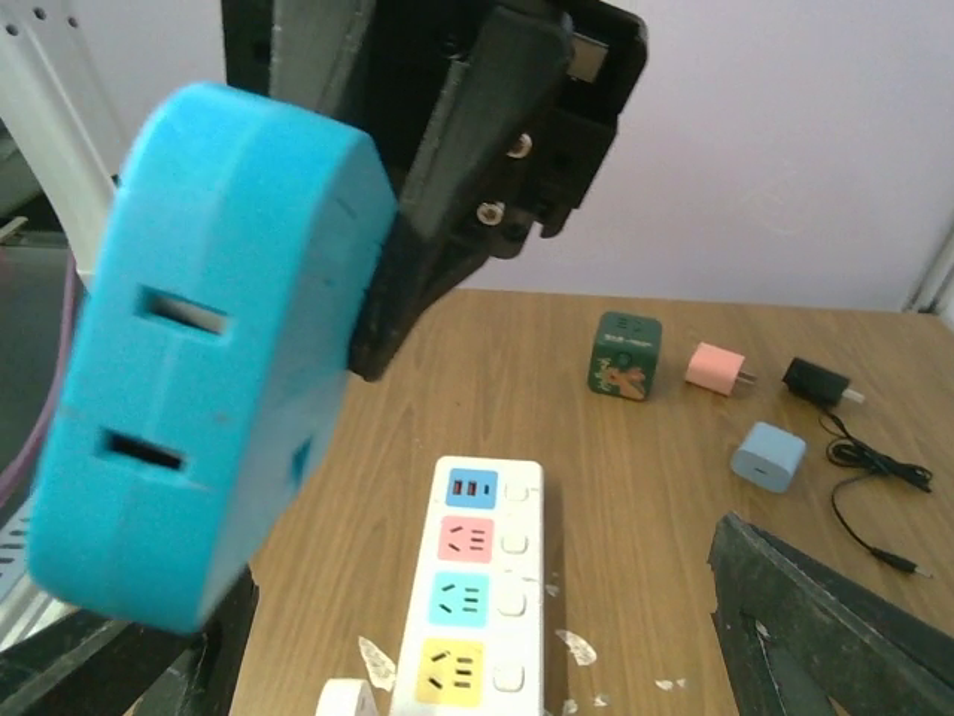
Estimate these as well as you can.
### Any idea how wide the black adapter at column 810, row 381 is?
3.3 cm

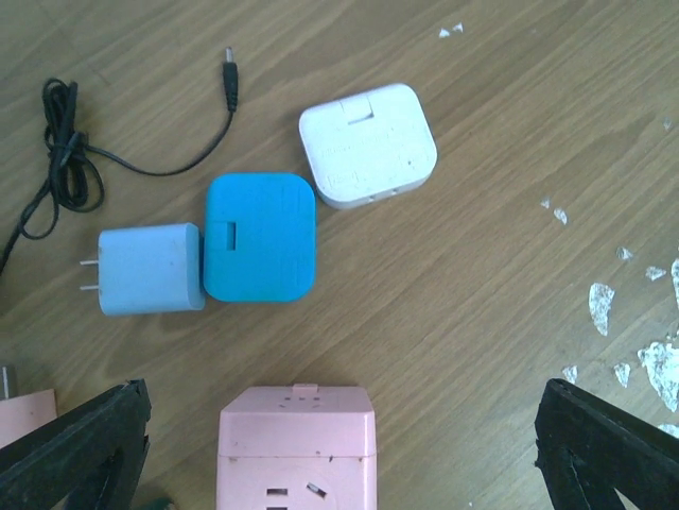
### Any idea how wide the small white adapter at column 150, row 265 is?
4.5 cm

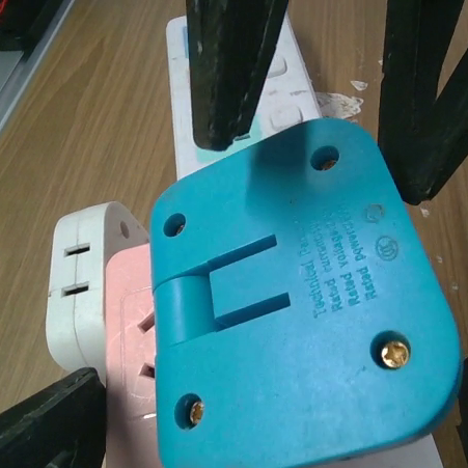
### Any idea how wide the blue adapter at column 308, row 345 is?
5.1 cm

